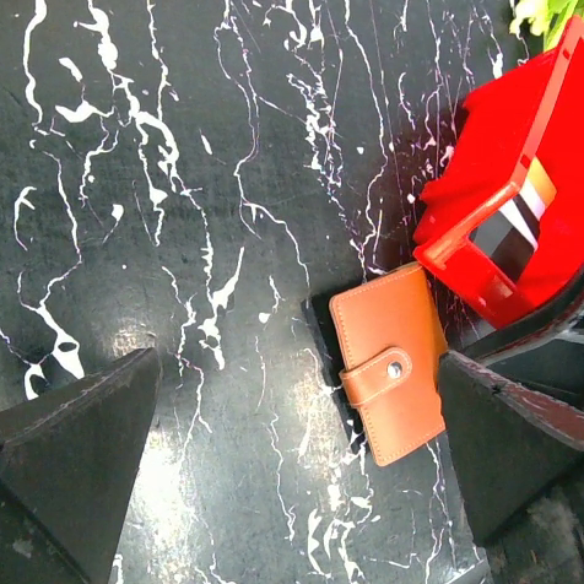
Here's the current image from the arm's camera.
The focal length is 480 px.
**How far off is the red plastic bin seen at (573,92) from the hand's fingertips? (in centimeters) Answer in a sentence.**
The separation between the fingertips and the red plastic bin seen at (573,92) measures 31.3 cm.

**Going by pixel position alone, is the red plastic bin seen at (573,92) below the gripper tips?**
No.

